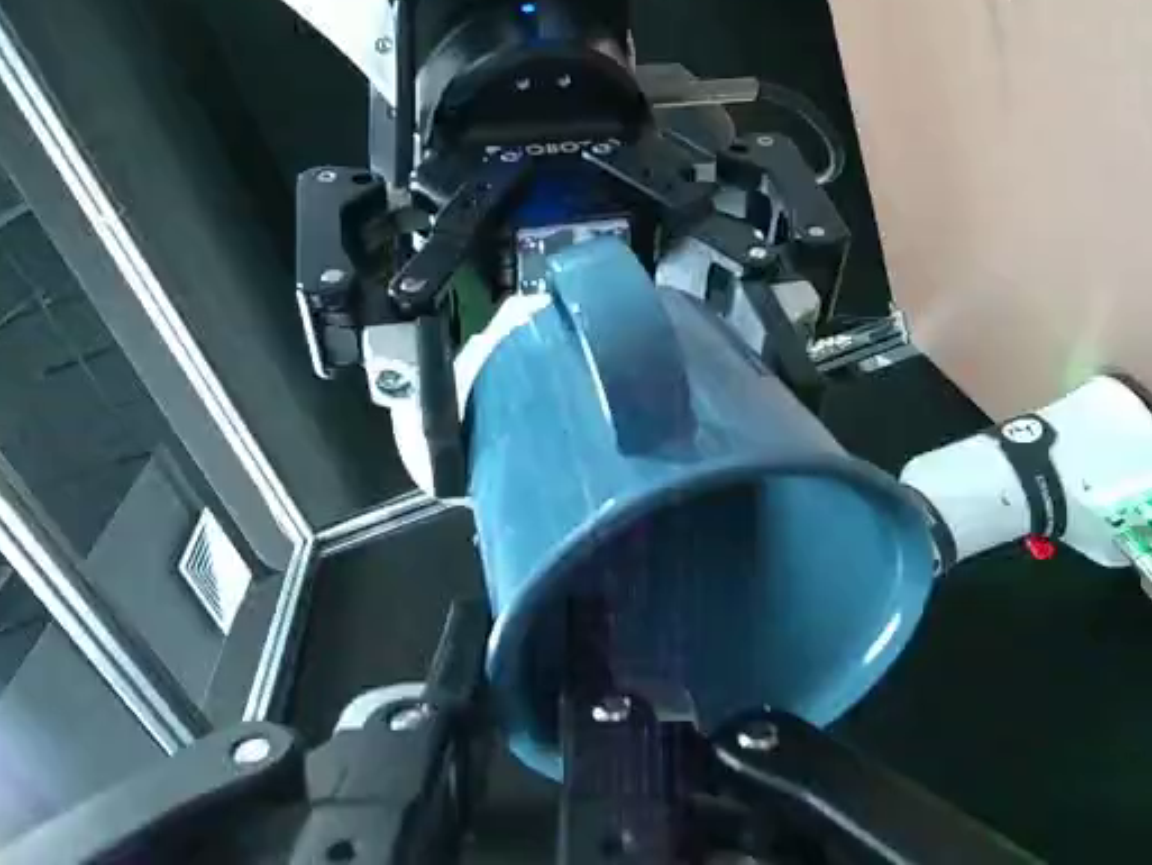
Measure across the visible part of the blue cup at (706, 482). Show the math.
Real span ≈ 6.3 cm
Opposite edges: (478, 527), (848, 455)
Apparent span = √((848 - 478)² + (527 - 455)²) = 377 px
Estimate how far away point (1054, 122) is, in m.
0.842
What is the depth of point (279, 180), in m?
1.377
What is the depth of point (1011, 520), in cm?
85.6
